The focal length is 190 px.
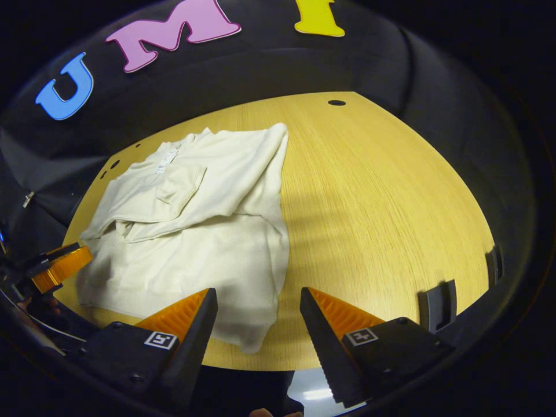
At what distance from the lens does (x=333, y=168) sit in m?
0.312

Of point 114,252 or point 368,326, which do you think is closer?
point 368,326

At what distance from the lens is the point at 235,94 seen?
21.11 inches

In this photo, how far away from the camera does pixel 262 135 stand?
1.282ft

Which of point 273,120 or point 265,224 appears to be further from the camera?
point 273,120

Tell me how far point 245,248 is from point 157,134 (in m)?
0.706

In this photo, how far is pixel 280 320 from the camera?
0.582ft

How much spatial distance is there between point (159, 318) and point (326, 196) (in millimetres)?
267

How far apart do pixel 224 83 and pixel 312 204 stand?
55.8 cm

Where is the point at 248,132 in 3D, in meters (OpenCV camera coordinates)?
(-0.067, -0.211, 0.418)

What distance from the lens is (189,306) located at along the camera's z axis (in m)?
0.104

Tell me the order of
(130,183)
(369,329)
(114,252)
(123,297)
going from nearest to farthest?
(369,329)
(123,297)
(114,252)
(130,183)

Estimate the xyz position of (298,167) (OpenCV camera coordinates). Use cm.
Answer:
(3.8, -8.3, 32.6)

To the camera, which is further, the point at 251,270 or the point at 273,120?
the point at 273,120

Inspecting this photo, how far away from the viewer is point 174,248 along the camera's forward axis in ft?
0.822

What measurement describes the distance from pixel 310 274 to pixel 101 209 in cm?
54.9

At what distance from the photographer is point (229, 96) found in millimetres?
537

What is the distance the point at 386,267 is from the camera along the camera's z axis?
19.7 cm

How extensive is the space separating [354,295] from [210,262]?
19.1cm

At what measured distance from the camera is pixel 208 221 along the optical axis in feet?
0.877

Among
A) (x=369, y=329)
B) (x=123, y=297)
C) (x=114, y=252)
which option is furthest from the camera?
(x=114, y=252)

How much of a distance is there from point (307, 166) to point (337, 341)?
0.998ft

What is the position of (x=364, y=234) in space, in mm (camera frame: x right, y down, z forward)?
(117, 38, 231)
